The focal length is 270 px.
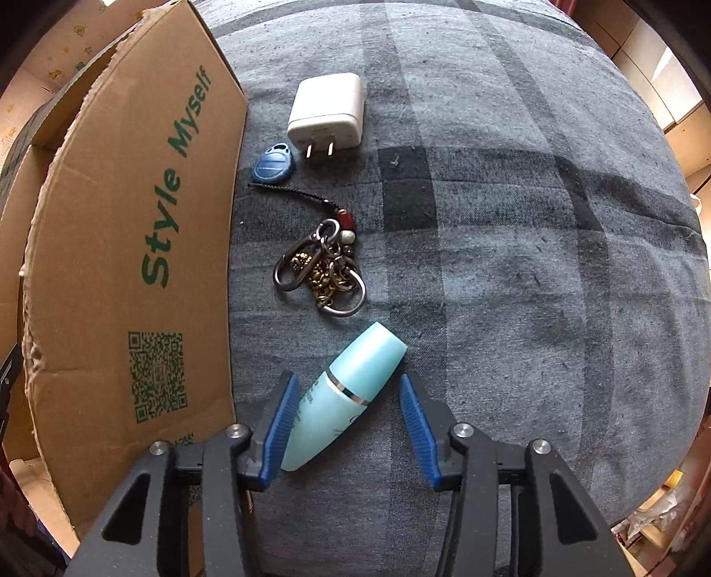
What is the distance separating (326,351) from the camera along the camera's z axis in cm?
13.5

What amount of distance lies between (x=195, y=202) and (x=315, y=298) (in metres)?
0.08

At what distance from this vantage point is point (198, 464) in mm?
65

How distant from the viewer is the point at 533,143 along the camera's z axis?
0.12 metres

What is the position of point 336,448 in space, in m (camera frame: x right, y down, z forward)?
(-0.007, 0.073, 0.128)

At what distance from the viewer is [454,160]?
13.1 centimetres

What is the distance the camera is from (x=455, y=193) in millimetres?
130

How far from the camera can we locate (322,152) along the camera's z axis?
5.67 inches

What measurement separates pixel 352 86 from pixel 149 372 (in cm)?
17.8

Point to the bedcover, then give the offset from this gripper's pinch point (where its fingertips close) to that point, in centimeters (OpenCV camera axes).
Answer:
[511,249], offset (8.3, -6.7, -0.7)

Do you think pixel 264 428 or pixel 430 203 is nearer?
pixel 264 428

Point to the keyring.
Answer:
(322, 271)

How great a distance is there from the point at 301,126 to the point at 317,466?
7.33 inches

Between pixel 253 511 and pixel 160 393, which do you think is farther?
pixel 253 511

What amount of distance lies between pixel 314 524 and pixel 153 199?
18.6cm

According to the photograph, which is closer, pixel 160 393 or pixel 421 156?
pixel 160 393

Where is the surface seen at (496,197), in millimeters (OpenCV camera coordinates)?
(80, -61, 126)

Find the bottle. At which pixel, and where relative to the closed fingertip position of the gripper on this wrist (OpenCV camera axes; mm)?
(342,400), offset (-4, 2, -18)

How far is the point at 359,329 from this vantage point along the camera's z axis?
133 millimetres

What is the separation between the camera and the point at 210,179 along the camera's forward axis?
0.393ft
